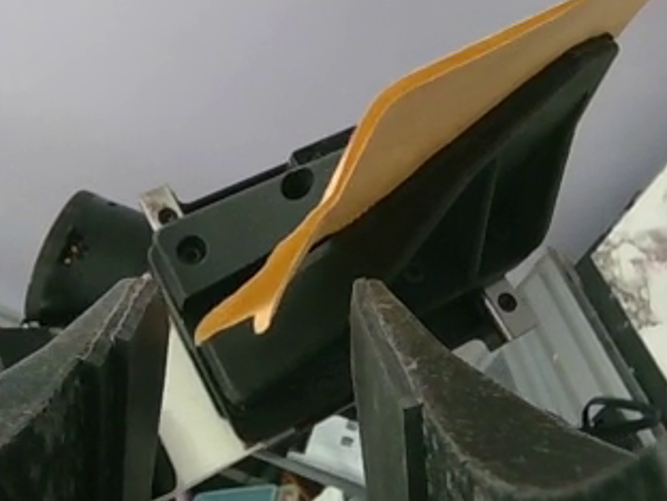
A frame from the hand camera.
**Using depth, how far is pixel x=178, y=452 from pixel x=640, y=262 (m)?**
approx 0.520 meters

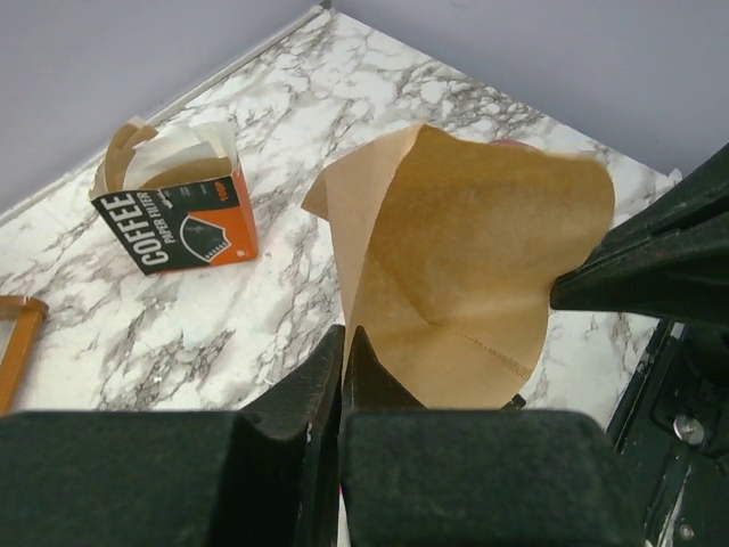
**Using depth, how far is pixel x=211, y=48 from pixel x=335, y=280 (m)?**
approx 0.442 meters

